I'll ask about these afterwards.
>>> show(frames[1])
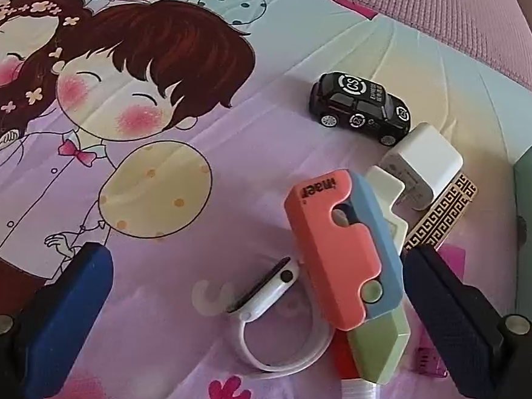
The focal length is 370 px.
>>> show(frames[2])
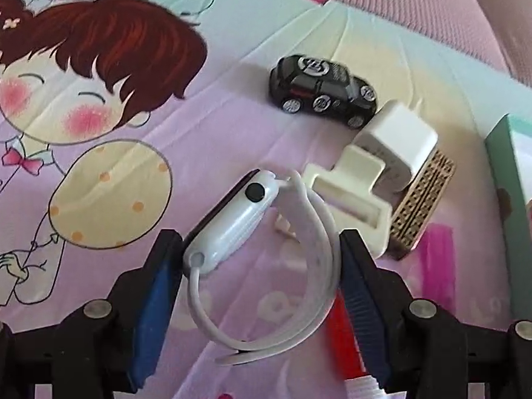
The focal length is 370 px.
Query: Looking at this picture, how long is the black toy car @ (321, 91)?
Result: 7.3cm
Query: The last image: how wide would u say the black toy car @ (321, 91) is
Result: 3.6cm
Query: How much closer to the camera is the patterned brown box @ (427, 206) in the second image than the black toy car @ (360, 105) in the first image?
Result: 3.8cm
